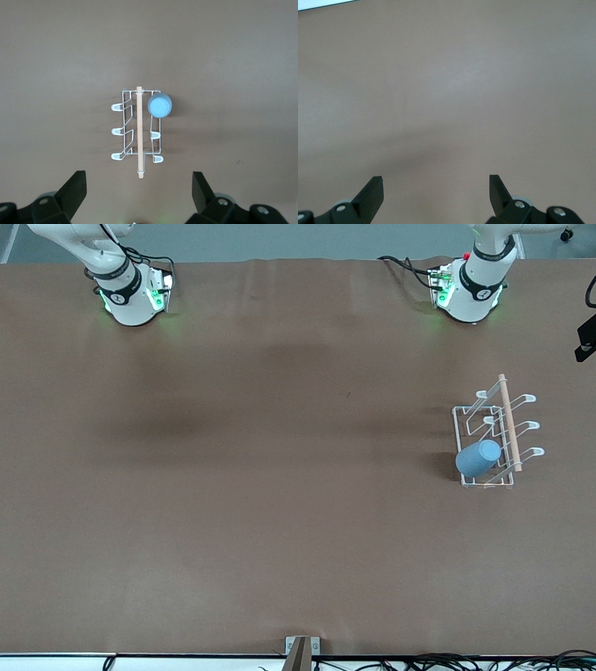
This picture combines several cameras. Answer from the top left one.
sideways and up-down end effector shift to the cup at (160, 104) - Right by 4 centimetres, up by 6 centimetres.
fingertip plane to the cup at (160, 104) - 33 centimetres.
